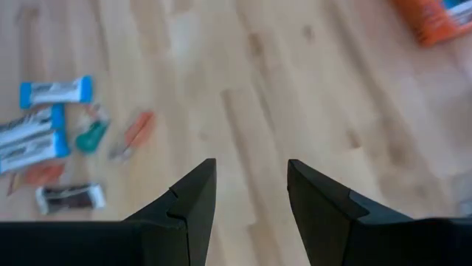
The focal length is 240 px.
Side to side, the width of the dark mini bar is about 1 in.
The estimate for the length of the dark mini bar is 3 in.
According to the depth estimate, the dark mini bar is 10 in from the camera.
